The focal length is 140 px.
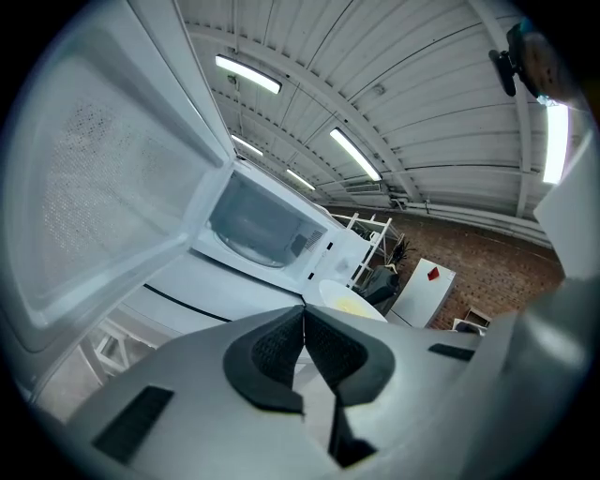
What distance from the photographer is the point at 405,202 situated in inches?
97.77

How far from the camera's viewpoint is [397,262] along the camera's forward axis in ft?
7.14

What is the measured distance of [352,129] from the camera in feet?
6.47

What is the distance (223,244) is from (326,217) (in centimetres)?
27.7

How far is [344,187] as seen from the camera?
3697 millimetres

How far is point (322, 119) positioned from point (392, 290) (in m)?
2.89

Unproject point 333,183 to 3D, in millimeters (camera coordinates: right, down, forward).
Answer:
(926, -1560, 3838)

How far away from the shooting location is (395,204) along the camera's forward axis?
2.82 m

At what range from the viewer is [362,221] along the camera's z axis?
280.4cm

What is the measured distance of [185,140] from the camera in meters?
0.11

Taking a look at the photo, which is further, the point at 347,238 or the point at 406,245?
the point at 406,245

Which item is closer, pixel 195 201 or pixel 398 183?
pixel 195 201

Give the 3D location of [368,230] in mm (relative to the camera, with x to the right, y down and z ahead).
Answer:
(1500, -169, 2941)

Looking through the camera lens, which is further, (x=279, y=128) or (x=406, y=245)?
(x=279, y=128)

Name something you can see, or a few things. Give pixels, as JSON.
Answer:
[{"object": "plate", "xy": [352, 301]}]

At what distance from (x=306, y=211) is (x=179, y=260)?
11.87 inches

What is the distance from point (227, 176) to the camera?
0.27m

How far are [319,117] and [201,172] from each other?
9.459ft
